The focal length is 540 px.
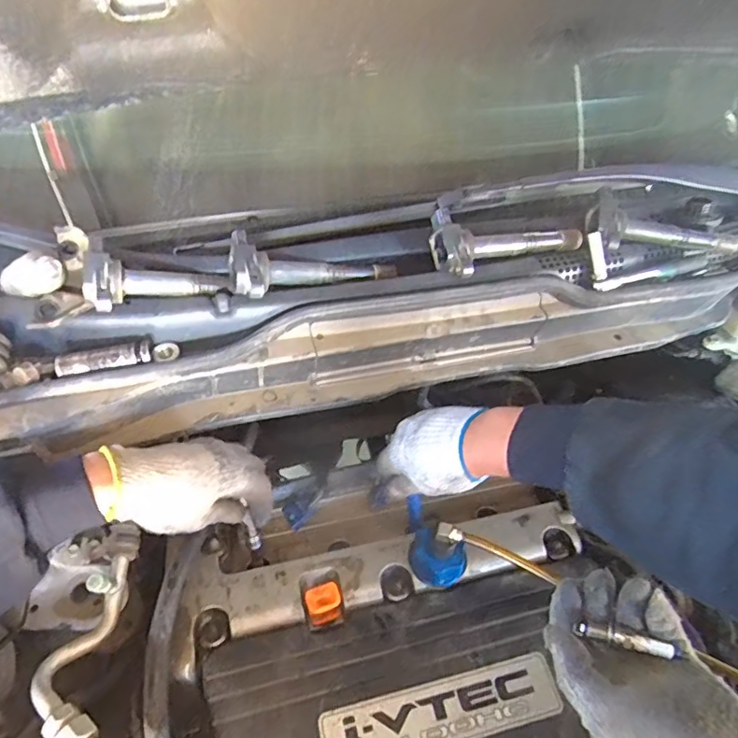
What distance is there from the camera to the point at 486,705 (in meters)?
0.489

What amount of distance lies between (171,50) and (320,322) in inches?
10.14

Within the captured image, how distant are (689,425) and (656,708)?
17.6cm

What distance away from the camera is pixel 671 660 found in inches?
14.98

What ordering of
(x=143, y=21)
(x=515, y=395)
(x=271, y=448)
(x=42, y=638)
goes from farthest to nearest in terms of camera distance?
(x=271, y=448)
(x=515, y=395)
(x=42, y=638)
(x=143, y=21)

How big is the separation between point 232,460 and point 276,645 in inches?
7.30

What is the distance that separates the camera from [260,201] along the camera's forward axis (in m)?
0.621

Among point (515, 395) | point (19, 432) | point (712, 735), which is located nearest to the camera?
point (712, 735)

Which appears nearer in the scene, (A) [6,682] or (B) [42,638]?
(A) [6,682]

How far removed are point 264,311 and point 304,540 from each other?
0.284 meters

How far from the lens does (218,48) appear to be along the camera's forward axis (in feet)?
1.217

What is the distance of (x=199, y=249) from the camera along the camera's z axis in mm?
556

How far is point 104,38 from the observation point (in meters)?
0.344

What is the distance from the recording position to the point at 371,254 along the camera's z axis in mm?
562

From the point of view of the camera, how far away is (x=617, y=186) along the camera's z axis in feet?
2.179

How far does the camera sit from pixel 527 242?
0.575 meters

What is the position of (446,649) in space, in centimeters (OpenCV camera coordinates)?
(7.5, 27.4, 51.9)

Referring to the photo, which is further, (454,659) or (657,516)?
(454,659)

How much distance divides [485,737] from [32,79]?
0.611 m

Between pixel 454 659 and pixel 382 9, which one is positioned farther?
pixel 454 659

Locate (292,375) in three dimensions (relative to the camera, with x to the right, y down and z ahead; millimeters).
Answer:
(-78, 6, 548)

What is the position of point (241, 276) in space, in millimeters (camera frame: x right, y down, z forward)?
(-117, -85, 493)

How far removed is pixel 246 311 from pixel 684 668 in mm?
458
